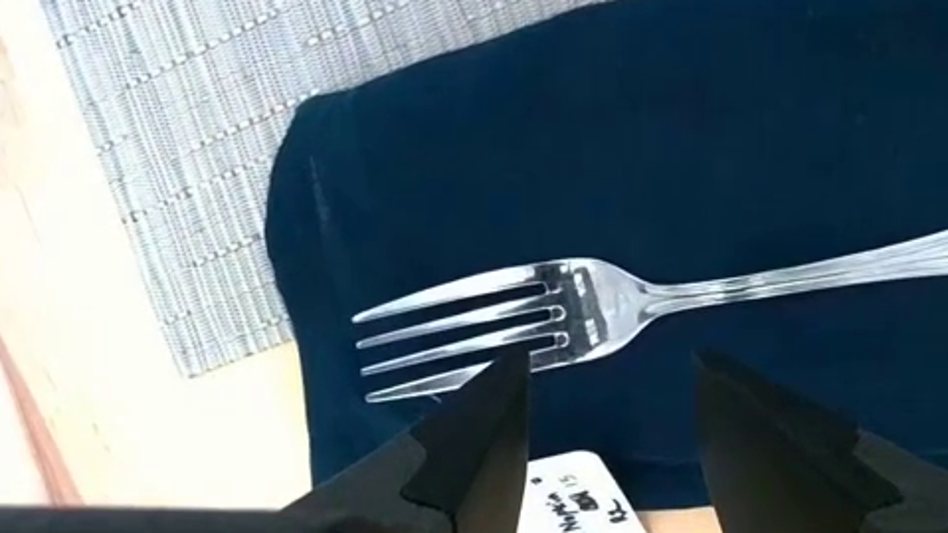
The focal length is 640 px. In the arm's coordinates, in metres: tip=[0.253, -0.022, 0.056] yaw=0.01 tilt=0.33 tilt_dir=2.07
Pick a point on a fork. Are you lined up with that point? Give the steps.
Fork: pixel (713, 290)
Where the gripper would land: (633, 333)
Error right in the picture: about 0.020 m
Error up in the picture: about 0.012 m
Picture right, in the arm's axes = (cos(yaw), sin(yaw)) = (cos(0.01), sin(0.01)) = (1.000, 0.010)
Picture up, in the arm's axes = (-sin(yaw), cos(yaw)) = (-0.010, 1.000)
Move = error right * picture right + error up * picture up = 0.020 * (1.000, 0.010) + 0.012 * (-0.010, 1.000) = (0.020, 0.012) m
New position = tip + move = (0.253, -0.022) + (0.020, 0.012) = (0.273, -0.010) m
Distance to move = sqrt(0.020^2 + 0.012^2) = 0.023 m
Lined up (within 0.02 m)? 0.023 >= 0.02, so no
